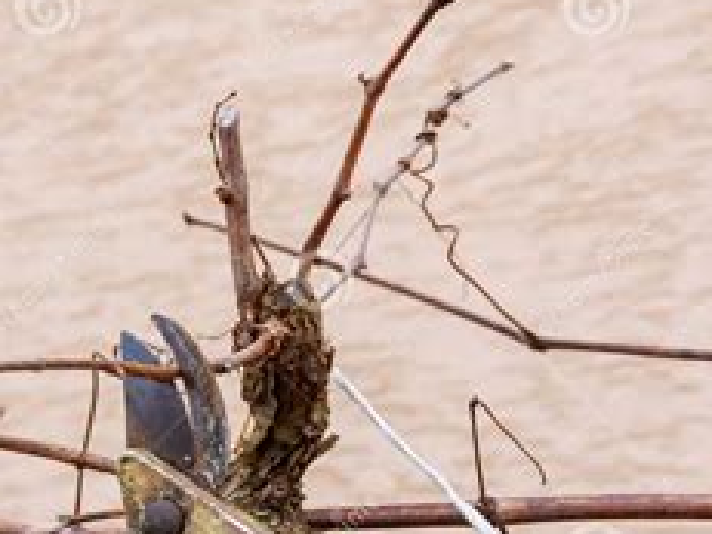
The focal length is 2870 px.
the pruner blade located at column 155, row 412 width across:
1.7 cm
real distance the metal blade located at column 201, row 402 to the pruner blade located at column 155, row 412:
1.3 cm
